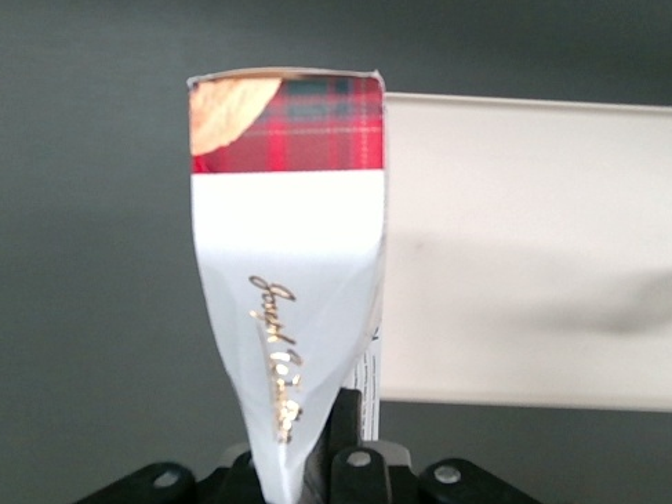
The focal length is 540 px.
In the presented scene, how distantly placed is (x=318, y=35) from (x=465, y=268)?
238 mm

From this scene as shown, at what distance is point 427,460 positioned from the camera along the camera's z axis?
1.617 feet

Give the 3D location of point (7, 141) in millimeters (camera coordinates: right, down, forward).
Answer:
(-283, -95, 468)

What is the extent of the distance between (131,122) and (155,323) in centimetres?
17.7

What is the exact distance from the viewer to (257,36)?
451 mm

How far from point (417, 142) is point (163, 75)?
0.22 metres

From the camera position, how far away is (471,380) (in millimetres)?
481

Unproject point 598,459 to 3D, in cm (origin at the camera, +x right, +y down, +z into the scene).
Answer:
(24.3, 19.1, 48.7)

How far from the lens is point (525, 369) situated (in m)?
0.48

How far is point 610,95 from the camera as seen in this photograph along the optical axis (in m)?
0.45

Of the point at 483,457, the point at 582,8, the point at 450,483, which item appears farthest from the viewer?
the point at 483,457

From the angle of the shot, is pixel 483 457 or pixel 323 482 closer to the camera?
pixel 323 482

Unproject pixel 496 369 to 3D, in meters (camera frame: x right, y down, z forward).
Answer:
(0.145, 0.106, 0.479)

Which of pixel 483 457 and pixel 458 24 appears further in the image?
pixel 483 457

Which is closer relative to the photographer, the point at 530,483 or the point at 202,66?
the point at 202,66

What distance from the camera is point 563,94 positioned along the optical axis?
44.8cm

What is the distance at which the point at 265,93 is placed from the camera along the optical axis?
0.10 m

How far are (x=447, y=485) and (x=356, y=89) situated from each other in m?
0.08

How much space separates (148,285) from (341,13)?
0.947ft

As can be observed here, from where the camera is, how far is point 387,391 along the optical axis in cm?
48.5

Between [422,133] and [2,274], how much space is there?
390mm

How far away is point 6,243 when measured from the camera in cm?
47.9

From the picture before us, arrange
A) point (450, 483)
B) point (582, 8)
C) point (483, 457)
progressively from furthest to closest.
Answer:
point (483, 457) > point (582, 8) > point (450, 483)
